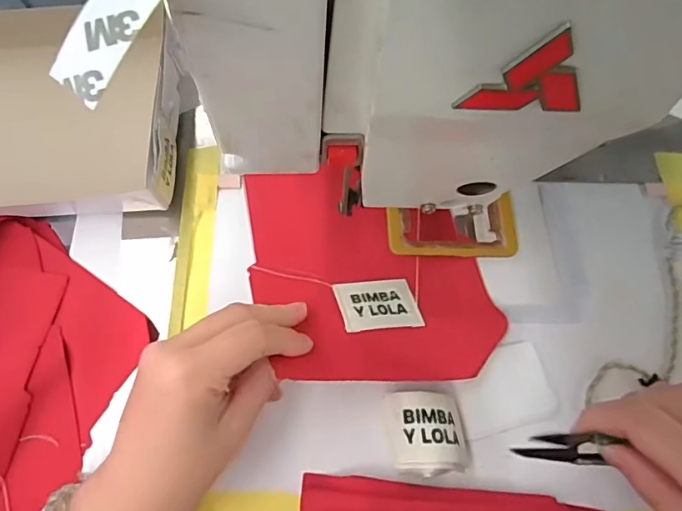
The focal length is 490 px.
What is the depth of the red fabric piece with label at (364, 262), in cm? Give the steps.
Edges: (248, 271), (481, 271)
Actual size ≈ 14.8 cm
Size in pixels = 481 − 248 = 233 px
Depth = focal length × actual size / size in pixels = 490 × 14.8 / 233 = 31.1 cm
